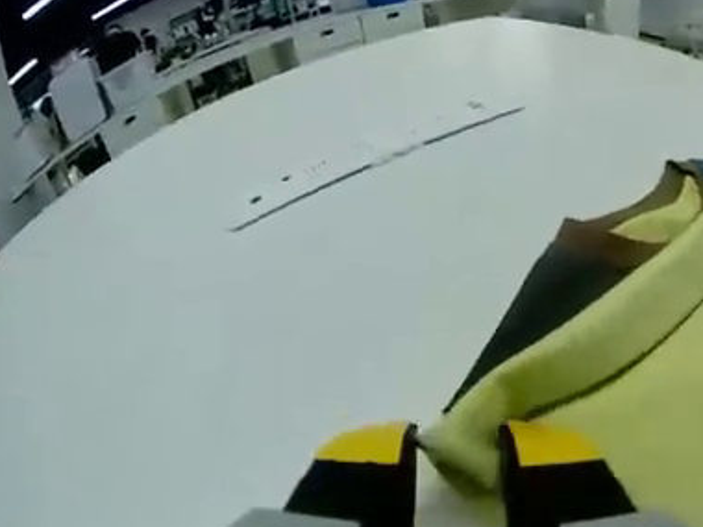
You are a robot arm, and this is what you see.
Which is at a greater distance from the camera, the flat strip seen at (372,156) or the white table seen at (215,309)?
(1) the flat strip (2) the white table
1
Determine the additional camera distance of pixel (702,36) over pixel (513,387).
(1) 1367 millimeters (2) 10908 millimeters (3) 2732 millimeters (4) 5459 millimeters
1
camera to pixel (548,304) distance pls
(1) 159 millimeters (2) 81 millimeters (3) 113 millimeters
1
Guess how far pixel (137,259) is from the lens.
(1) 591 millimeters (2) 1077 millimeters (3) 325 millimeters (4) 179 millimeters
3
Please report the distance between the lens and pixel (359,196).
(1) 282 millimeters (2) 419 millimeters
1
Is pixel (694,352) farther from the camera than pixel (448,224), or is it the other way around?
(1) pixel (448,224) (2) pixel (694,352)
1
